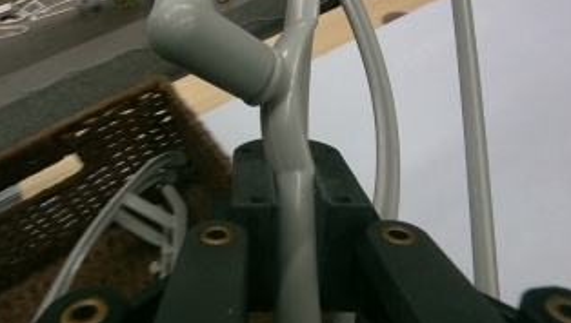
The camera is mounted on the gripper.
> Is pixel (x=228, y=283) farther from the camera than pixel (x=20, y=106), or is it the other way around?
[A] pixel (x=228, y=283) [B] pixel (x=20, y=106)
[B] pixel (x=20, y=106)
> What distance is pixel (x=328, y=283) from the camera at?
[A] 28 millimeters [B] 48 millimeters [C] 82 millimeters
[C] 82 millimeters
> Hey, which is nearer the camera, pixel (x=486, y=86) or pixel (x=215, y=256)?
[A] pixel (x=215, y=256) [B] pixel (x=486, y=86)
[A] pixel (x=215, y=256)
